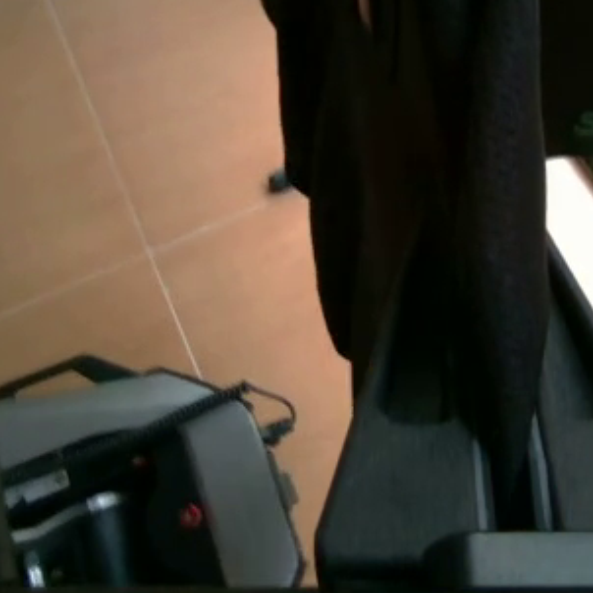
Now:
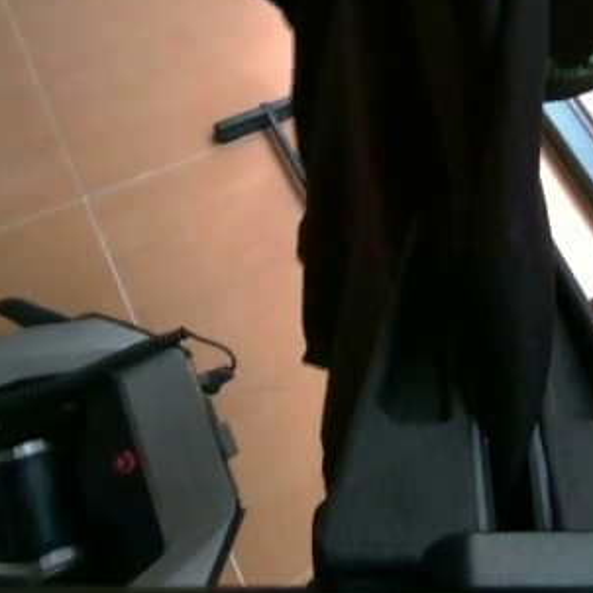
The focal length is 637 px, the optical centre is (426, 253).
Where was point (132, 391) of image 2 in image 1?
[197, 444]
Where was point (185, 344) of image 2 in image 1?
[246, 397]
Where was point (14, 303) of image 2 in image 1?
[86, 359]
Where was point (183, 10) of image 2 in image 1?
[237, 67]
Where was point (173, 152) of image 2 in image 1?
[231, 204]
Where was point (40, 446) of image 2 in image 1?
[112, 499]
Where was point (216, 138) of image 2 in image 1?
[271, 189]
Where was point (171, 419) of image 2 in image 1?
[235, 472]
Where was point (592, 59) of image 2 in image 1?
out of view
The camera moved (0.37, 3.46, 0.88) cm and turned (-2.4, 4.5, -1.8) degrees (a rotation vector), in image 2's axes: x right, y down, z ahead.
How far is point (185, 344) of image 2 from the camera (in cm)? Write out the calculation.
In image 1: (246, 397)
Lens distortion: small
Corrected for the turn = (246, 397) rotated by (2.4, -4.5, 1.8) degrees = (188, 366)
Disparity in y = 366 - 344 = 22 px
Pixels from centre = 366 - 253 = 113 px
Depth = (focal length * move down - pixels from centre * move ahead) / disparity = (637 * 3.46 - 113 * 0.88) / 22 = (2204.02 - 99.44) / 22 = 2104.58 / 22 = 95.7 cm
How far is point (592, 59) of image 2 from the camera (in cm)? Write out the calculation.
In image 1: out of view, so can't triangulate
Estimated depth ≈ 67.4 cm
